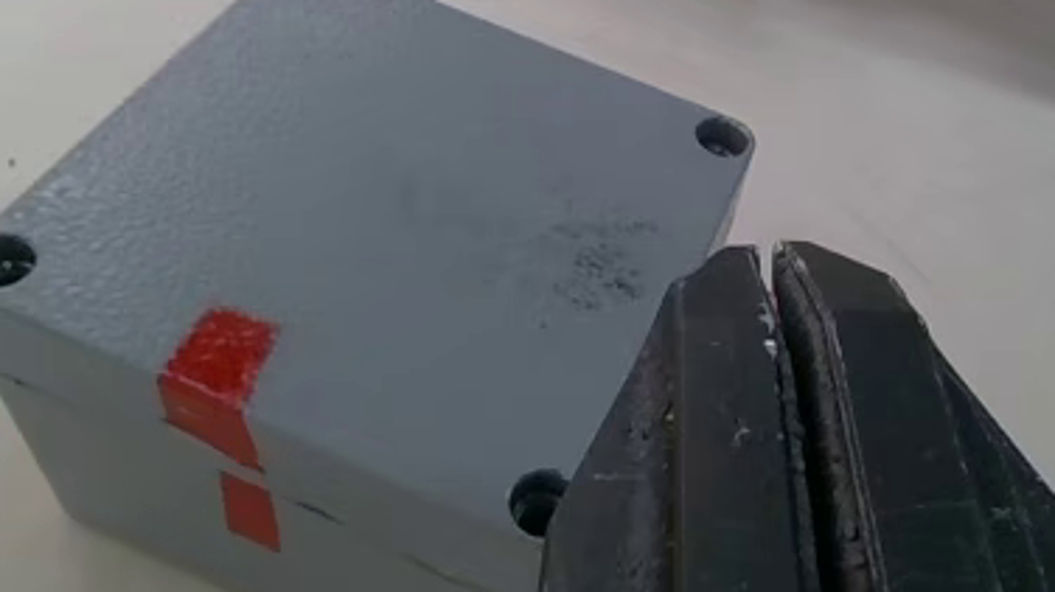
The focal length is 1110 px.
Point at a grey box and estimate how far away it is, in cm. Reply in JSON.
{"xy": [335, 293], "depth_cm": 13.0}
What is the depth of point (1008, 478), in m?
0.07
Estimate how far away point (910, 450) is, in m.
0.07
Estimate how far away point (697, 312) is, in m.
0.08
